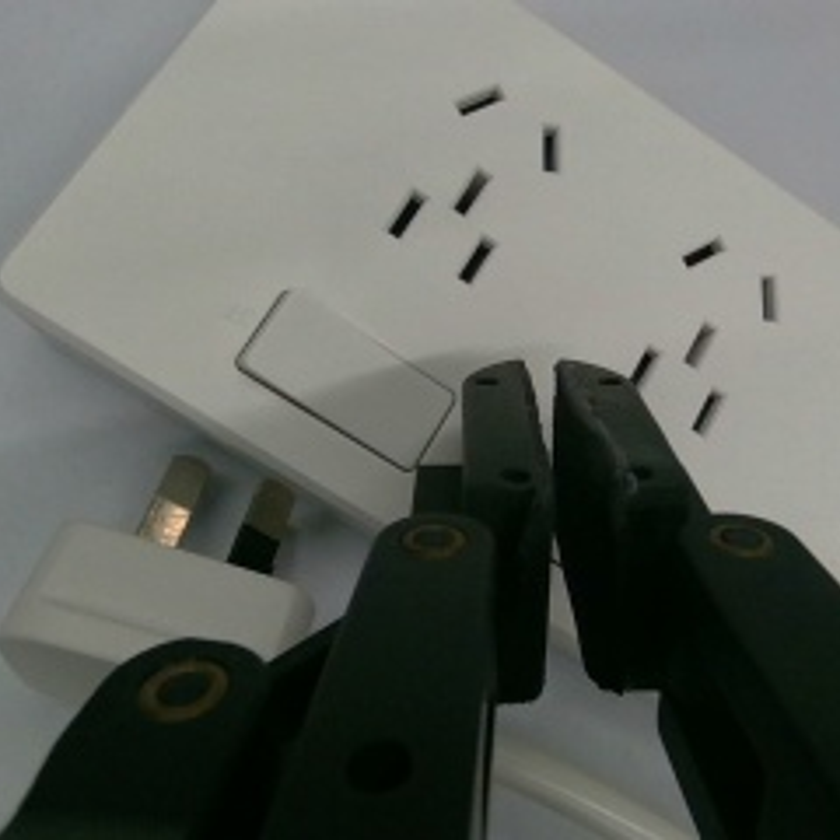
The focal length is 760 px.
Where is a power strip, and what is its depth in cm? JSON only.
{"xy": [383, 201], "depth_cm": 11.6}
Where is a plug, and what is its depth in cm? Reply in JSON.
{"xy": [120, 593], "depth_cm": 9.1}
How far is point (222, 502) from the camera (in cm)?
12.7
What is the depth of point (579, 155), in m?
0.125
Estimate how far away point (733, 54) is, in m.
0.164
